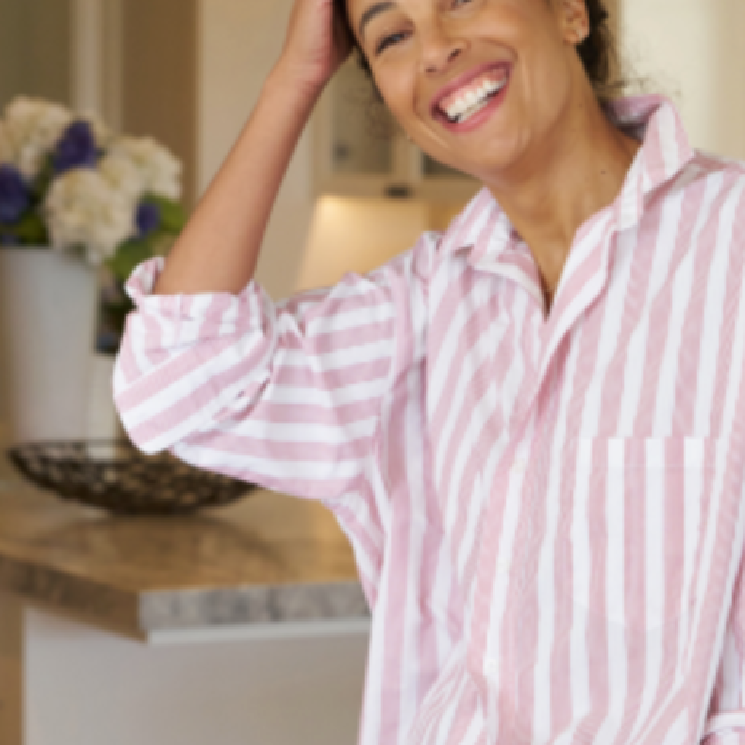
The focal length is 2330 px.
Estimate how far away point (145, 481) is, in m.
3.488
